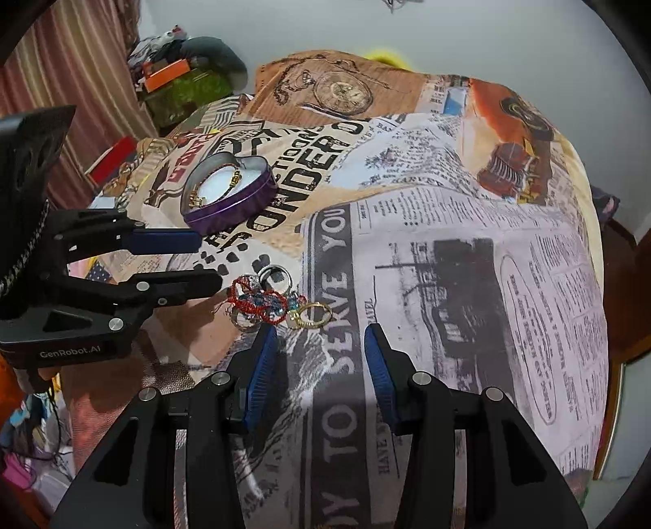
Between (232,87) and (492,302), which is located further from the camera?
(232,87)

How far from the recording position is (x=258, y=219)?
236 millimetres

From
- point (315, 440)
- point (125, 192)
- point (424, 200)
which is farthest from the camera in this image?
point (125, 192)

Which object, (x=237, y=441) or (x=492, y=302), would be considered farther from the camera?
(x=492, y=302)

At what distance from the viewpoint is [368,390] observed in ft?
0.351

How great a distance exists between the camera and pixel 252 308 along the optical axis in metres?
0.140

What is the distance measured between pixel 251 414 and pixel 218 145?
352mm

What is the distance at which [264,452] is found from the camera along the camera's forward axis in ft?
0.285

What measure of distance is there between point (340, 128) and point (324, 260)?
0.221 m

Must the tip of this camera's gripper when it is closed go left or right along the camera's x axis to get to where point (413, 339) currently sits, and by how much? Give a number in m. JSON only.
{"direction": "right", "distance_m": 0.051}

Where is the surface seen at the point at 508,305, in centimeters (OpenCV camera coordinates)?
(13.8, 2.7, 14.1)

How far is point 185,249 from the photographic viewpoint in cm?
16.0

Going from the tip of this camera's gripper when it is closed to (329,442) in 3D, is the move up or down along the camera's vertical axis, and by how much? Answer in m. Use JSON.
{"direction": "down", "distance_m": 0.038}

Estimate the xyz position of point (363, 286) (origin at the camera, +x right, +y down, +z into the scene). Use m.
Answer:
(0.028, 0.011, 0.151)

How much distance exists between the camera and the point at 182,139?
34.9 centimetres

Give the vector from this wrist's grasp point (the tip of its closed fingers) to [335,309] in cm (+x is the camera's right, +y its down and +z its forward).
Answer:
(0.9, -1.3, 1.2)

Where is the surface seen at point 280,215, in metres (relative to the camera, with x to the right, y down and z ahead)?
(-0.034, -0.050, 0.231)

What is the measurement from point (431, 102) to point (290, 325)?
605 mm

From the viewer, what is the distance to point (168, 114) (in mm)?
1209

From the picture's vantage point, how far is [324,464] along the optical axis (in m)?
0.082

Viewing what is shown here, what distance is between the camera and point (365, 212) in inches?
6.74

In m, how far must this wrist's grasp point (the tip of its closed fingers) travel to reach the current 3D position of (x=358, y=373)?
0.028

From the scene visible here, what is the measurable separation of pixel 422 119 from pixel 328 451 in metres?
0.394

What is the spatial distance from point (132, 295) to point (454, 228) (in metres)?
0.203

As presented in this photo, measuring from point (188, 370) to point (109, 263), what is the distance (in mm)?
217

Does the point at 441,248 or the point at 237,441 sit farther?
the point at 441,248

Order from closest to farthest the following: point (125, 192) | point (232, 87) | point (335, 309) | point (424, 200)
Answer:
point (335, 309), point (424, 200), point (125, 192), point (232, 87)
